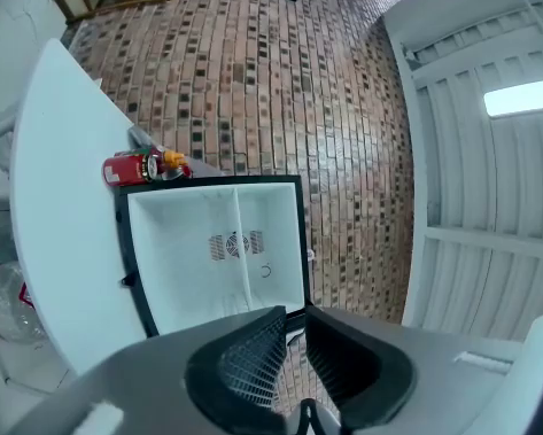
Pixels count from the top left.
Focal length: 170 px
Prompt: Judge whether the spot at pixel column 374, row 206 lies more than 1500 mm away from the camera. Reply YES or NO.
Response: NO

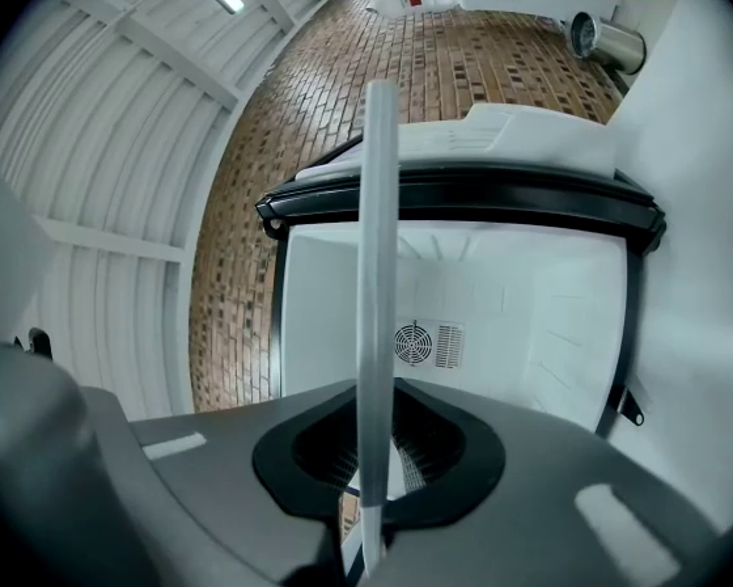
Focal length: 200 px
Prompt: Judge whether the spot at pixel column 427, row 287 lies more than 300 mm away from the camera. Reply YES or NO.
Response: YES

